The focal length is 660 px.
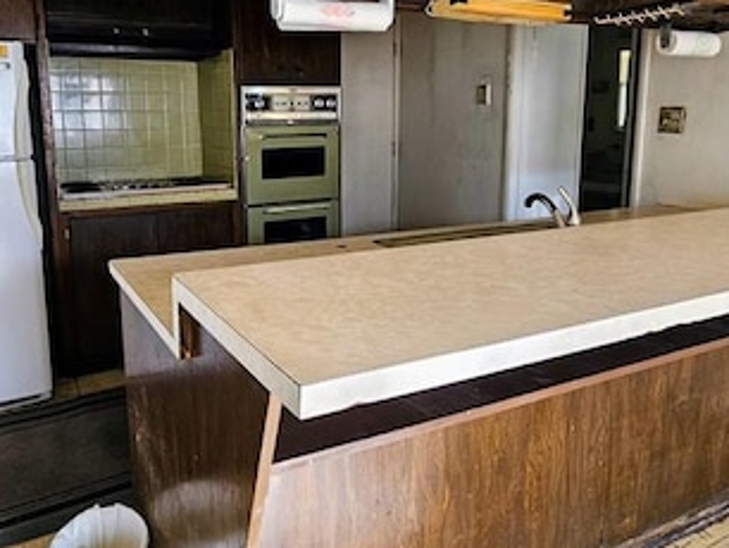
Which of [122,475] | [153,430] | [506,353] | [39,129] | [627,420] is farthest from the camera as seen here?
[39,129]

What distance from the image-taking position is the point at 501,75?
3482 mm

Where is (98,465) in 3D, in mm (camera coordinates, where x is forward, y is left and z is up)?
(2441, 984, -696)

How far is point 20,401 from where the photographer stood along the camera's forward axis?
287 centimetres

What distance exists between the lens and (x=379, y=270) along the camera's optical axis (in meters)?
1.25

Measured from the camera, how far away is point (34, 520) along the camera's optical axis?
2.14 m

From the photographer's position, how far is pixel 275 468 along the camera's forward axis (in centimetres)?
110

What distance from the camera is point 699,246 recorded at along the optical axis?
148 cm

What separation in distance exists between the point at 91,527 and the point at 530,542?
3.85ft

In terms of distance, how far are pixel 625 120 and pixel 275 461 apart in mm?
2894

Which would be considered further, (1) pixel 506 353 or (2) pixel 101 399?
(2) pixel 101 399

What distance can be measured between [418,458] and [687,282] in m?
0.68

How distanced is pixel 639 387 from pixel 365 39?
9.96ft

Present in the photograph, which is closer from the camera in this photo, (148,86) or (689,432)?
(689,432)

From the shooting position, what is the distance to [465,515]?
65.0 inches

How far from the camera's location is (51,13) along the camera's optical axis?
9.57 feet

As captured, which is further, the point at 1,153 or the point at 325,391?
the point at 1,153

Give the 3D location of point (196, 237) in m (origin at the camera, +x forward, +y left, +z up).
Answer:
(3.37, 0.88, 0.20)

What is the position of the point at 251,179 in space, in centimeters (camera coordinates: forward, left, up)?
(349, 62, 52)

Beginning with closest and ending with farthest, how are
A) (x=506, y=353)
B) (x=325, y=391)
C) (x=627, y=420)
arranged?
(x=325, y=391) < (x=506, y=353) < (x=627, y=420)

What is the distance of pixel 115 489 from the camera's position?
7.56 feet

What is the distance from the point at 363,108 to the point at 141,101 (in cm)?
141

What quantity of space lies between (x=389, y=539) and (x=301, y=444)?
21.9 inches
